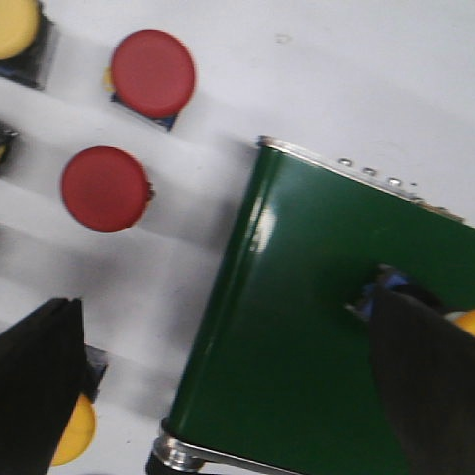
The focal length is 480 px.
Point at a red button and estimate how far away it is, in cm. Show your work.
Pixel: (152, 71)
Endpoints: (152, 30), (152, 117)
Apparent size = 117 - 30 = 87 px
Real size ≈ 3.8 cm
Distance = focal length * real size / apparent size = 480 * 3.8 / 87 = 21.0 cm
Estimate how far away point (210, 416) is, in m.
0.237
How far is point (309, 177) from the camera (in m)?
0.236
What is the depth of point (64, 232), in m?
0.287
